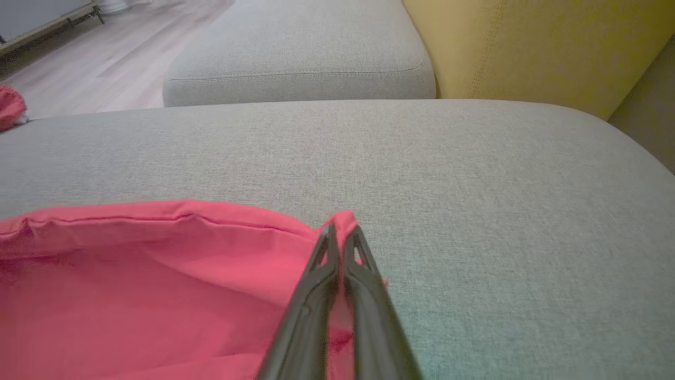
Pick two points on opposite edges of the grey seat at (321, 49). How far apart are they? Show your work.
Actual size ~ 49.7 cm
Edges: (181, 54), (423, 46)
Size in the image = sqrt((423 - 181)**2 + (54 - 46)**2) = 242 px
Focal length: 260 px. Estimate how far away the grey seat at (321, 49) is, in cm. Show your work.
Distance from the camera = focal length * actual size / size in the image = 260 * 49.7 / 242 = 53.4 cm
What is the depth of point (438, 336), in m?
0.141
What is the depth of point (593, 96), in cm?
42.1
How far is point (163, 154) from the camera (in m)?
0.249
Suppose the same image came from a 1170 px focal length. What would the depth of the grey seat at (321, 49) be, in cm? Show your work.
Distance from the camera = focal length * actual size / size in the image = 1170 * 49.7 / 242 = 240.3 cm
